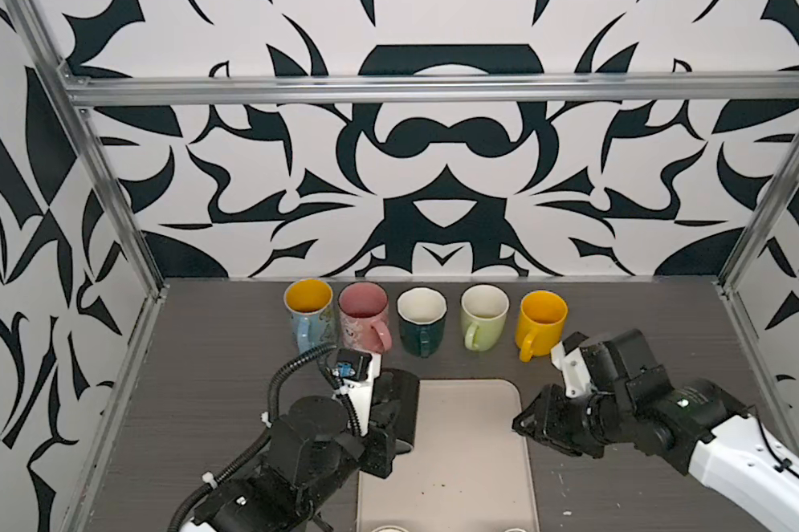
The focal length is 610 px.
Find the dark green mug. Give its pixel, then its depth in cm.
(421, 312), 108.9 cm
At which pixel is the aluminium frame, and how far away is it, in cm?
(86, 91), 95.3 cm
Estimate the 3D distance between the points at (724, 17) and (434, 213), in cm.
54.9
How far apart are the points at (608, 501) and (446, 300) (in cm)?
41.9
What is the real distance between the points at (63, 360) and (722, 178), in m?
1.18
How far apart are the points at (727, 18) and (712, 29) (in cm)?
2.2
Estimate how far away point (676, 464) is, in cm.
57.2
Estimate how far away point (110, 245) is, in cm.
114.1
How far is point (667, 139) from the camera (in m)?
1.04
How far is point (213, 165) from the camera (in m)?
1.08
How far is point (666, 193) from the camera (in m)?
1.14
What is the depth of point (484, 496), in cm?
94.1
